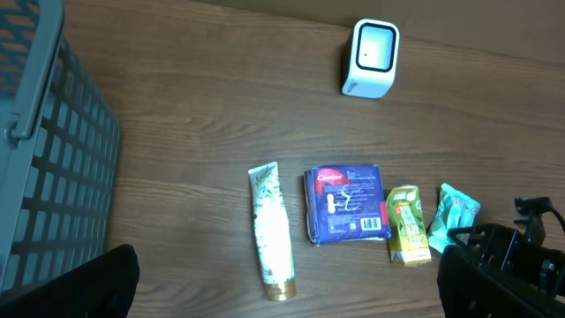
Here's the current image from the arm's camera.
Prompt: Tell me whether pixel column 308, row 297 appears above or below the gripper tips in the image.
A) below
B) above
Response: A

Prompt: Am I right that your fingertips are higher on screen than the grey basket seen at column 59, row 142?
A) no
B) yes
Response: A

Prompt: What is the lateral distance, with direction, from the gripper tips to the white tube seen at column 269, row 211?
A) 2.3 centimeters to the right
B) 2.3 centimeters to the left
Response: B

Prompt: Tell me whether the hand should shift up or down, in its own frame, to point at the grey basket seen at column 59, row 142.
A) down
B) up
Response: A

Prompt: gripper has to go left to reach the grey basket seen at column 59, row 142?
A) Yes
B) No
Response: A

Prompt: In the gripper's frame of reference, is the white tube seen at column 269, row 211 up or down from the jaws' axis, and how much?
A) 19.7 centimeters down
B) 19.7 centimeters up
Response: A

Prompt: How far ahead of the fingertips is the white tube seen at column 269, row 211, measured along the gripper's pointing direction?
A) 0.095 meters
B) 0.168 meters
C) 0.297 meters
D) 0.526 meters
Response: C

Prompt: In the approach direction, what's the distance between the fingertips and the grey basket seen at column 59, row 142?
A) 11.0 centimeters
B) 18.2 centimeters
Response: B

